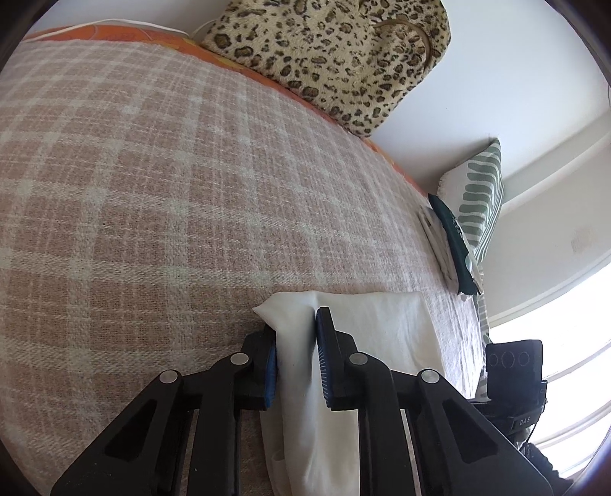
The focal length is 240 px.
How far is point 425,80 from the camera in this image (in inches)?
15.20

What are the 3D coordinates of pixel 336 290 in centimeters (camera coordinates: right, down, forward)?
(2.6, 2.8, 17.1)

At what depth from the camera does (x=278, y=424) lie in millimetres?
92

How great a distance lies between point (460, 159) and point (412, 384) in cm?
95.3

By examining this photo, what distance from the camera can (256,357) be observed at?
7.9 centimetres

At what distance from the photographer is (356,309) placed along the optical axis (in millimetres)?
168

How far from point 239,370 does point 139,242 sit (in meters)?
0.074

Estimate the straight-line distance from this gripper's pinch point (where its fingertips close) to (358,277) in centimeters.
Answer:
8.4

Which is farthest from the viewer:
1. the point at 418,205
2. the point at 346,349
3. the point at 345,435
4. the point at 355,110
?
the point at 418,205

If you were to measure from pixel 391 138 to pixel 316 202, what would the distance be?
519mm

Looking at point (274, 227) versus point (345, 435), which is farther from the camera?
point (274, 227)

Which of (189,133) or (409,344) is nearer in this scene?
(189,133)

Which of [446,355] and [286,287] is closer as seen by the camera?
[286,287]

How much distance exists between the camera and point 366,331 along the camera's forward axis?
0.535 feet

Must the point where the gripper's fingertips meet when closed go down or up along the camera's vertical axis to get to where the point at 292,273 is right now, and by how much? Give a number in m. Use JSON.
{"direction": "up", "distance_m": 0.022}

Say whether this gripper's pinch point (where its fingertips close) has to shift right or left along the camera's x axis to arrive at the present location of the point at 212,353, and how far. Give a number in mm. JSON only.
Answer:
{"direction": "left", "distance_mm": 40}

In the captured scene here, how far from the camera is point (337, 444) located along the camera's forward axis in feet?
0.331

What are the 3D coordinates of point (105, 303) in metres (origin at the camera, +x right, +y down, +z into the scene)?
(-0.081, 0.021, 0.070)

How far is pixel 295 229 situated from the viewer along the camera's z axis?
0.556 feet

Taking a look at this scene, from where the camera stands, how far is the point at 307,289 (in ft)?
0.499

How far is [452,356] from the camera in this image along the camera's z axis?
29.9 centimetres

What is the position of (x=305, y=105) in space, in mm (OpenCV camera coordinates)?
(6, -229, 311)

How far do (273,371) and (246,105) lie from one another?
232 millimetres

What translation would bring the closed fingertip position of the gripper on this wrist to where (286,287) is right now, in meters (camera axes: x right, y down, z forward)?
(-0.009, -0.014, 0.011)

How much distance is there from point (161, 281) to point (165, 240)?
0.069 ft

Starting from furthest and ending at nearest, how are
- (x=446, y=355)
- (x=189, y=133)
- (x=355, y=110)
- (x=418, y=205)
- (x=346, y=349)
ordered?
(x=418, y=205) → (x=355, y=110) → (x=446, y=355) → (x=189, y=133) → (x=346, y=349)

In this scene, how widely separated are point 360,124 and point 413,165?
418 millimetres
